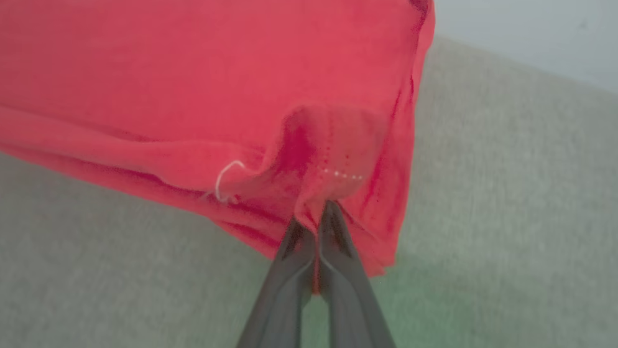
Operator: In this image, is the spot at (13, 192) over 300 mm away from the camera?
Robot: No
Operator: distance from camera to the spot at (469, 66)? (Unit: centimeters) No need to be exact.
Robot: 24
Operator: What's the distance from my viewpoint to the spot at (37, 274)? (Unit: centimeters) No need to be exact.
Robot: 15
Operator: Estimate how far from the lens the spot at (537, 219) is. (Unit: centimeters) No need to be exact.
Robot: 18
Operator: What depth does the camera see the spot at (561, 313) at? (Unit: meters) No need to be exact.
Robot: 0.16
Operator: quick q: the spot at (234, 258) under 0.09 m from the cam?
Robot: No
